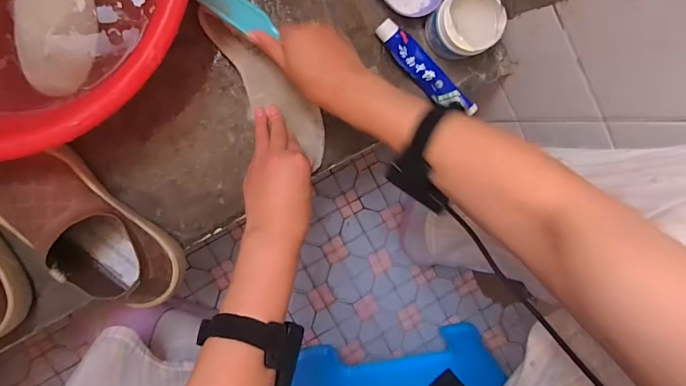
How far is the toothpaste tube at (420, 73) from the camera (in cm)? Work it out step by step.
Endpoints: (383, 21), (470, 115)
Actual size ≈ 16.5 cm
Size in the image = √((470 - 383)² + (115 - 21)²) = 128 px
Focal length ≈ 420 px
Depth = focal length × actual size / size in the image = 420 × 16.5 / 128 = 54.1 cm
